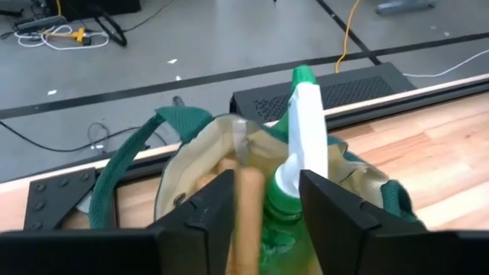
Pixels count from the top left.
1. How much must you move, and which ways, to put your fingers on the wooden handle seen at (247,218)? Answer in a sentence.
Relative to the gripper's fingertips, the wooden handle seen at (247,218) is positioned 0.9 cm left, 3.8 cm down and 2.5 cm forward.
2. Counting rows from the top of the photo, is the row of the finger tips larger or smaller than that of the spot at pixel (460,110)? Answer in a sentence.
The row number is larger for the finger tips.
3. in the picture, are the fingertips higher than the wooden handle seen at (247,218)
Yes.
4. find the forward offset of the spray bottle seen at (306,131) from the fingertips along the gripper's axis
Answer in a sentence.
Along the gripper's pointing direction, the spray bottle seen at (306,131) lies ahead of the fingertips by 3.9 cm.
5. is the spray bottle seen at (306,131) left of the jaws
no
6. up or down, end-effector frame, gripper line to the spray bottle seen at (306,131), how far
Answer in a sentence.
Measured in the wrist cam image, the spray bottle seen at (306,131)'s vertical distance from the end effector's aim line is 1.1 cm up.
